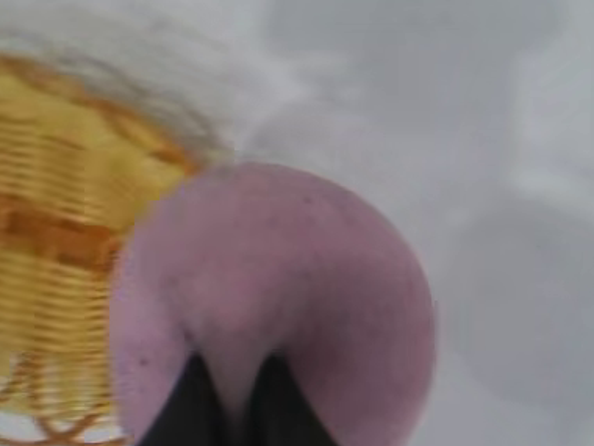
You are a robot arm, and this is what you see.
How much distance separates the camera from the spot at (x=511, y=2)? No need to be exact.
about 257 millimeters
Tell me the distance from the camera to the spot at (x=430, y=424). No need to be exact.
about 277 millimeters
what is distance of the spot at (x=383, y=35) to the camera
No need to be exact.
about 263 millimeters
In this picture, how far from the camera is the spot at (x=580, y=39)? No need to be exact.
about 256 millimeters
How far would I have to move to get from the spot at (x=450, y=193) to the spot at (x=580, y=39) in a straight line? No need to be exact.
about 61 millimeters
What's the depth of the spot at (x=444, y=91) in this frame? No need to be exact.
about 263 millimeters
